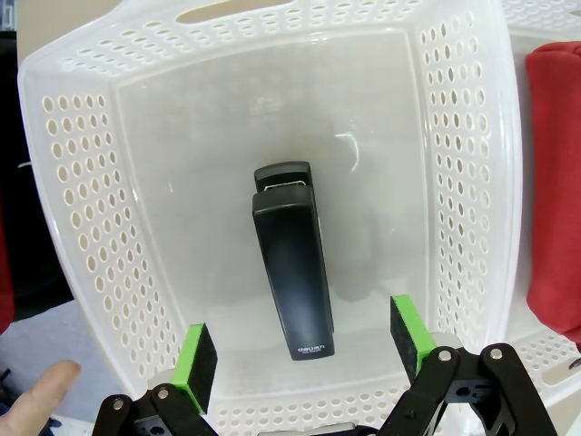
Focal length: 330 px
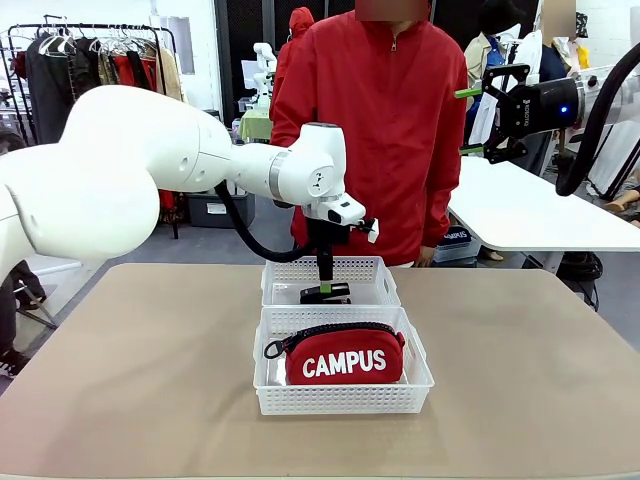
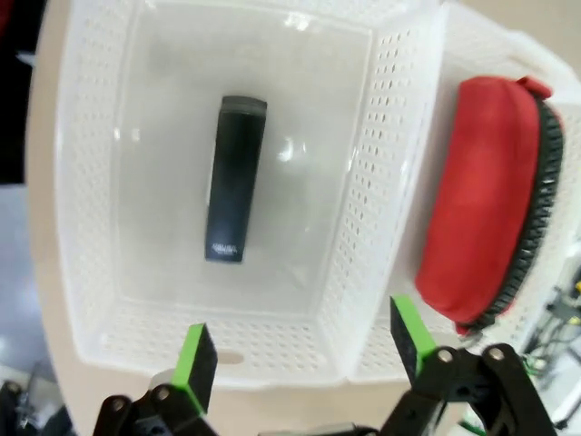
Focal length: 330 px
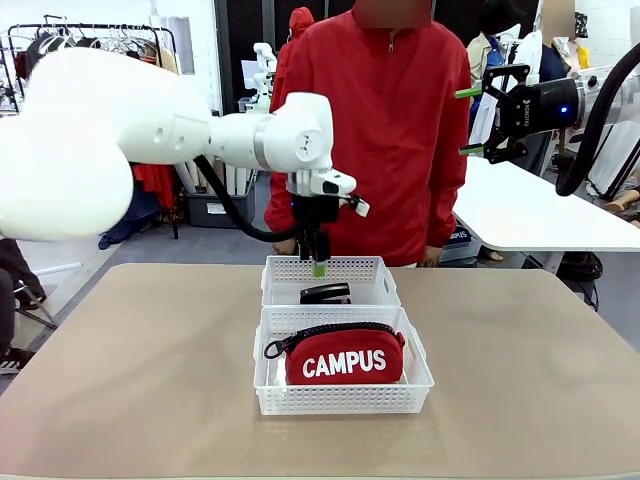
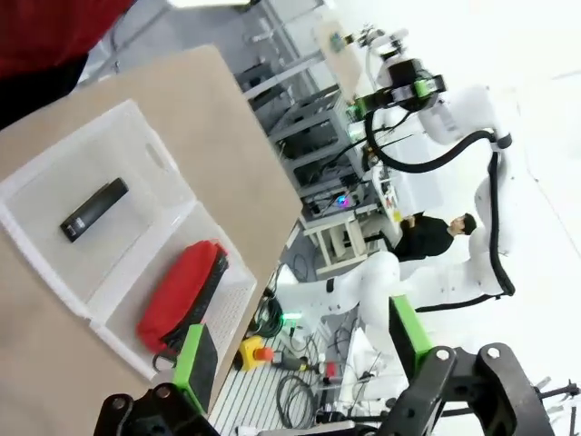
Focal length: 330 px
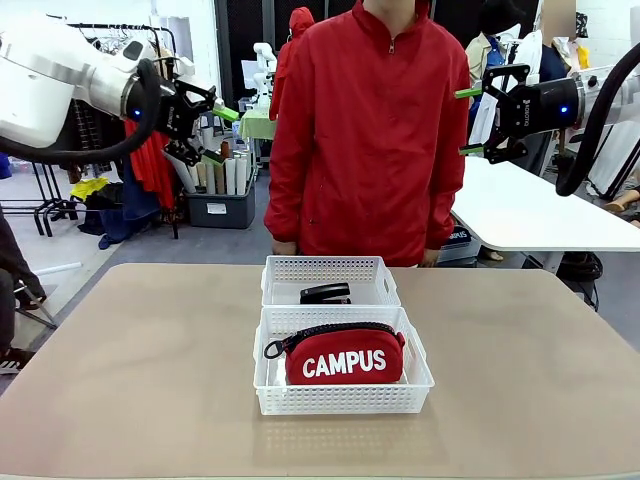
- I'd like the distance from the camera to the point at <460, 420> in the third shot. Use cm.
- 42.8 cm.
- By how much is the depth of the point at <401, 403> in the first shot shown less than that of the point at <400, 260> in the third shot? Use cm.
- 21.9 cm.
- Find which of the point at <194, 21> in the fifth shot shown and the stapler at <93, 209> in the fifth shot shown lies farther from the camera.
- The point at <194, 21> in the fifth shot shown.
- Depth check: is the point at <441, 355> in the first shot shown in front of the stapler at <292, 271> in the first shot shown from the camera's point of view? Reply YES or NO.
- YES.
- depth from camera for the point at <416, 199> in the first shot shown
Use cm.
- 19.6 cm.
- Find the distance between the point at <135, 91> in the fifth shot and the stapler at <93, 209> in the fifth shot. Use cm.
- 29.3 cm.
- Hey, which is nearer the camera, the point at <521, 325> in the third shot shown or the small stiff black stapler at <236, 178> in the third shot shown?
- The small stiff black stapler at <236, 178> in the third shot shown.
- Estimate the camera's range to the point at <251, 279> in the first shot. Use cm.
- 21.3 cm.
